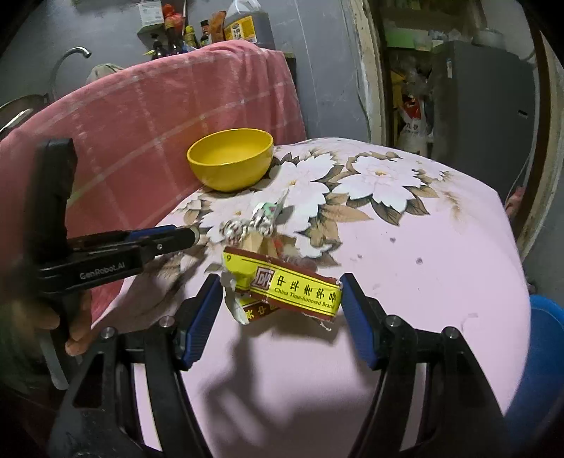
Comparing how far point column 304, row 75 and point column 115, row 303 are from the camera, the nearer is point column 115, row 303.
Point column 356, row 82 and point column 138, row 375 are 741 mm apart.
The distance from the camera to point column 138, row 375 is 119 mm.
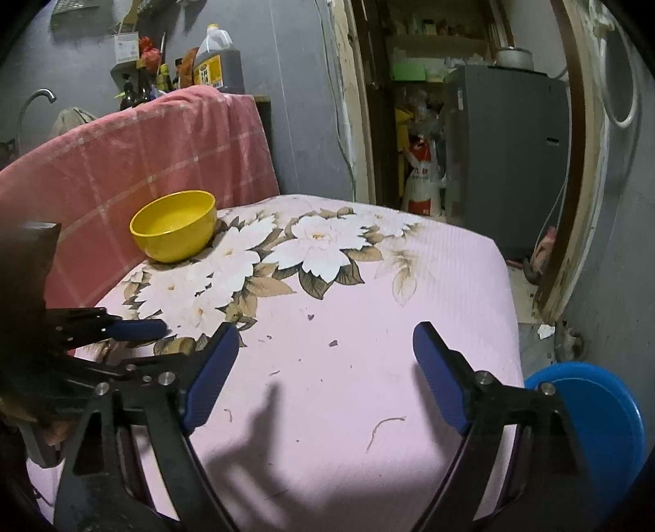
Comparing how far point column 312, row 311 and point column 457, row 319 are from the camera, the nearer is point column 457, row 319.
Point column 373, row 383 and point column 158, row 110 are 467 mm apart.
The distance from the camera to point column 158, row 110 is 293 mm.
